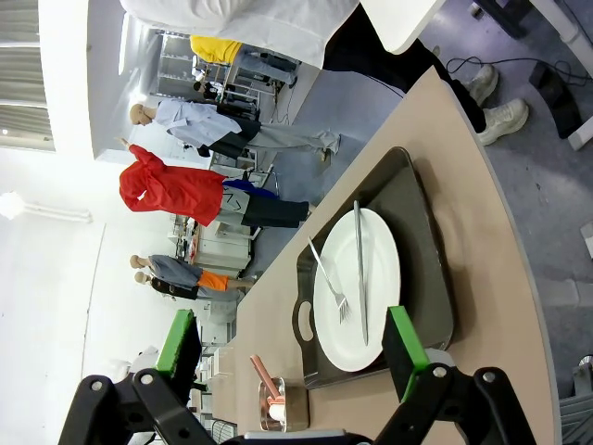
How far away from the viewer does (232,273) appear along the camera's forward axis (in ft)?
14.033

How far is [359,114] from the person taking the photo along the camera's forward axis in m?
2.210

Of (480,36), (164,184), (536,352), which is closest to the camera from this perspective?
(536,352)

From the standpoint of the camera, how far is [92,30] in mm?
2594

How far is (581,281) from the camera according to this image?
0.797 meters

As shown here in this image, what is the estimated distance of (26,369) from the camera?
368.2 cm

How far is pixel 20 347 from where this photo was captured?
12.335 ft

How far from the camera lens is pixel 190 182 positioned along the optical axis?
2323 millimetres

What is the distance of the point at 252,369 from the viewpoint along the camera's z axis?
103.7 centimetres

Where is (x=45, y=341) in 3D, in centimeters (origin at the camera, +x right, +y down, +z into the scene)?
(-396.4, 176.0, 403.4)

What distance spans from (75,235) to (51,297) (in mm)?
1129

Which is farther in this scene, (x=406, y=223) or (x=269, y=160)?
(x=269, y=160)

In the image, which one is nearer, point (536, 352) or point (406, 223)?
point (536, 352)

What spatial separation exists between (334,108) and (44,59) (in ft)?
10.563

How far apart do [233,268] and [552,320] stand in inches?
147.39

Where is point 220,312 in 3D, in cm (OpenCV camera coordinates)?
(-129.7, 139.0, 543.1)

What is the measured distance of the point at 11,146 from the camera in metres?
3.870

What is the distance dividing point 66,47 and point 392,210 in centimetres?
381.1

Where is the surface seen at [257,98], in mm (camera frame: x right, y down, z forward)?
(-615, -2000, 4849)

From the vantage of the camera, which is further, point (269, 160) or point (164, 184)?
point (269, 160)

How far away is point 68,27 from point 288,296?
11.405 feet

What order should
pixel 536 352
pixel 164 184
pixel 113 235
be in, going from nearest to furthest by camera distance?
1. pixel 536 352
2. pixel 164 184
3. pixel 113 235

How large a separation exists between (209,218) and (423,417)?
240.7 centimetres
